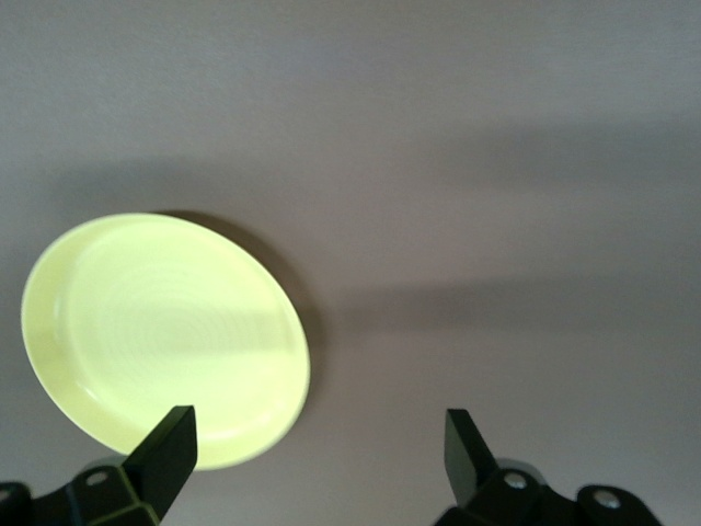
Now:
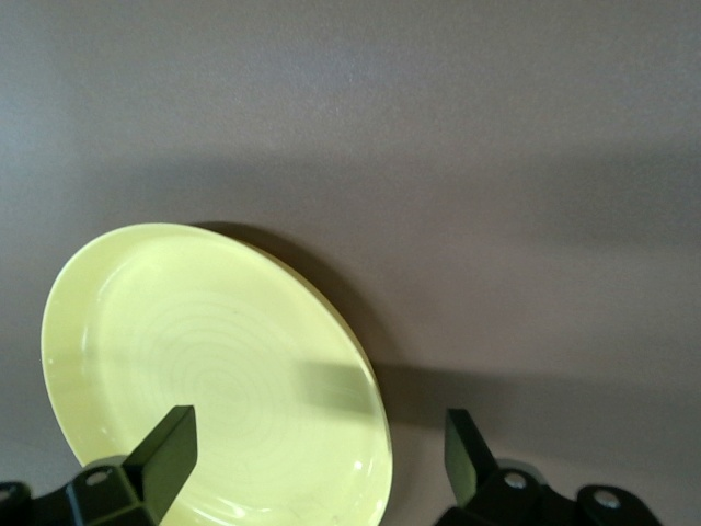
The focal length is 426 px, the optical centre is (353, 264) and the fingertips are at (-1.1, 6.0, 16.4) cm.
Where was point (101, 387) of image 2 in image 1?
[75, 352]
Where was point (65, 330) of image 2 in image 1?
[41, 312]
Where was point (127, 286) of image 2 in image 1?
[94, 268]
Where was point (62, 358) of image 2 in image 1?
[41, 335]
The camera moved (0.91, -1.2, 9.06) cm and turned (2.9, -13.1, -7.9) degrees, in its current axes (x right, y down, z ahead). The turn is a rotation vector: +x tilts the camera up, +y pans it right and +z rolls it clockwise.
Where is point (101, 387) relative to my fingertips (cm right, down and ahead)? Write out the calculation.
Match in image 1: (75, 352)
Lens distortion: small
Corrected for the turn = (75, 352) rotated by (-2.9, 13.1, 7.9) degrees = (186, 335)
Parallax in x = 186 - 101 = 85 px
Pixels from centre = 186 - 353 = -167 px
Depth = (focal length * move right - pixels from centre * move ahead) / parallax = (426 * 0.91 - (-167) * 9.06) / 85 = (387.66 - (-1513.02)) / 85 = 1900.68 / 85 = 22.4 cm
Right of the camera ≈ -13.4 cm
Down from the camera ≈ 6.5 cm
From the fingertips = (right, down, depth) - fingertips = (-13.4, 6.5, 22.4) - (-1.1, 6.0, 16.4) = (-12.3, 0.5, 6.0) cm
Between the fingers? no
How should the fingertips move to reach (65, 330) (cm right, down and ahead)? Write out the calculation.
Match in image 1: (41, 312)
Lens distortion: small
Corrected for the turn = (41, 312) rotated by (-2.9, 13.1, 7.9) degrees = (166, 295)
Parallax in x = 166 - 65 = 101 px
Pixels from centre = 166 - 353 = -187 px
Depth = (focal length * move right - pixels from centre * move ahead) / parallax = (426 * 0.91 - (-187) * 9.06) / 101 = (387.66 - (-1694.22)) / 101 = 2081.88 / 101 = 20.6 cm
Right of the camera ≈ -14.1 cm
Down from the camera ≈ 3.2 cm
From the fingertips = (right, down, depth) - fingertips = (-14.1, 3.2, 20.6) - (-1.1, 6.0, 16.4) = (-13.0, -2.8, 4.2) cm
Between the fingers? no
